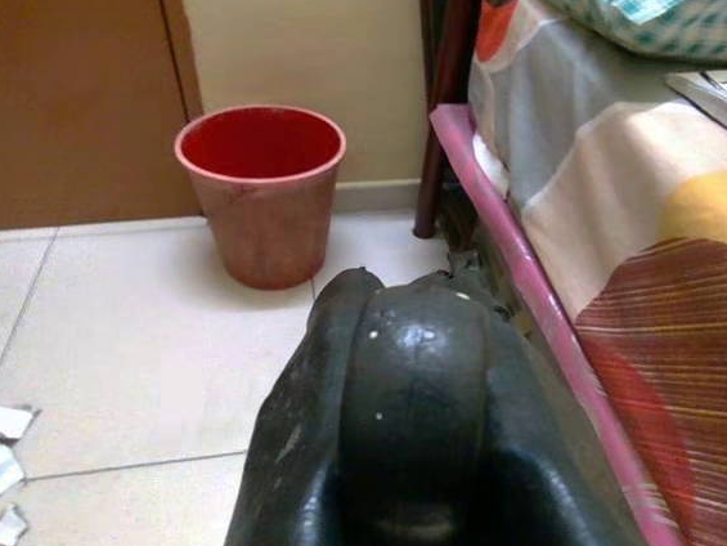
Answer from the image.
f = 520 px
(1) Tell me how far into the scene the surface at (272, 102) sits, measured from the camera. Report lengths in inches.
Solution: 41.4
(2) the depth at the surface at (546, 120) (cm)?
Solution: 63.6
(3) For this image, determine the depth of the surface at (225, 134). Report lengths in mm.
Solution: 1033
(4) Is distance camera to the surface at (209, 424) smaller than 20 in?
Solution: no
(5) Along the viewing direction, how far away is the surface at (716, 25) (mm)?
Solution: 480
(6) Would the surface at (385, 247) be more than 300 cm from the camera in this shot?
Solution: no
